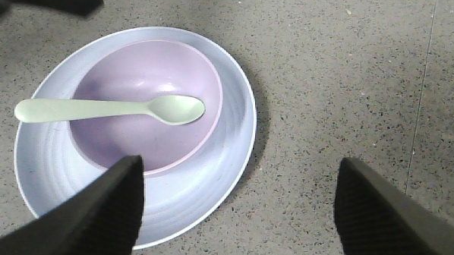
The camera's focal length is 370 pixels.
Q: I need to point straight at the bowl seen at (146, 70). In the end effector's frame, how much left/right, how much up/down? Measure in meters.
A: 0.095 meters left, 0.047 meters down
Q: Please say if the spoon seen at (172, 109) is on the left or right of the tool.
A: Left
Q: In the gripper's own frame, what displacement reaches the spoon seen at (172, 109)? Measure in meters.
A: 0.065 meters left, 0.076 meters down, 0.232 meters forward
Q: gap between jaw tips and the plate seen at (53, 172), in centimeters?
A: 28.4 centimeters
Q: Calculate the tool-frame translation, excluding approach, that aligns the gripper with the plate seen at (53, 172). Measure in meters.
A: 0.169 meters left, 0.121 meters down
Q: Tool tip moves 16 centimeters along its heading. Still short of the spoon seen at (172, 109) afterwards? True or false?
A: True
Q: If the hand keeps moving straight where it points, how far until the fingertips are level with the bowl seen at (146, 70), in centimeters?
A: 26.4 centimeters
